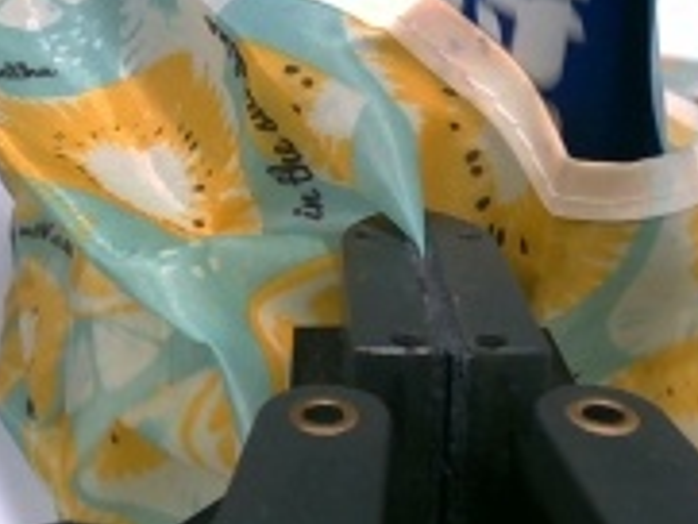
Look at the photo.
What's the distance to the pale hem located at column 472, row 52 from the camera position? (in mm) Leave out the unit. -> 106
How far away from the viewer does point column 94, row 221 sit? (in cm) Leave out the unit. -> 13.4
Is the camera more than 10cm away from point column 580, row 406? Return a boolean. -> false
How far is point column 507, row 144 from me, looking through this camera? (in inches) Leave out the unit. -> 4.3
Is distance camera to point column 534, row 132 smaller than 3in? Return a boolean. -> false
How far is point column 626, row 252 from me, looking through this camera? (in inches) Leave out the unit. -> 4.5
